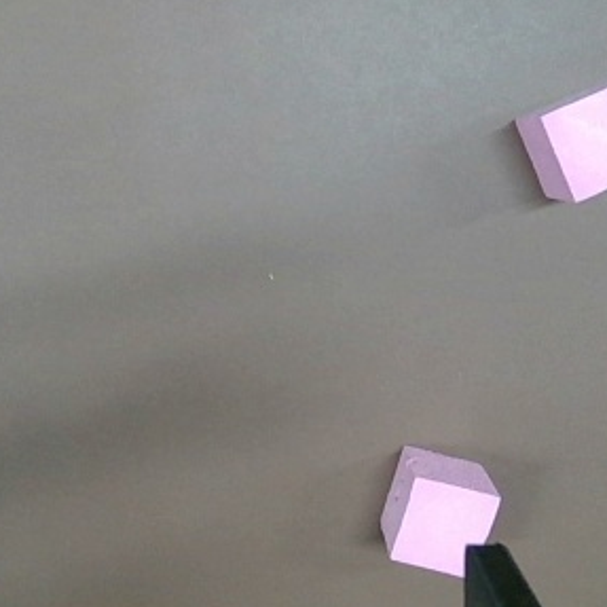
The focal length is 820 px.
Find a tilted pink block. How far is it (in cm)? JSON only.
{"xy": [438, 512], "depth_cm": 54.2}
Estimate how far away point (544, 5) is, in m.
0.552
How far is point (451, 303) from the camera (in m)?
0.582
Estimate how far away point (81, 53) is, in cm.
56.2
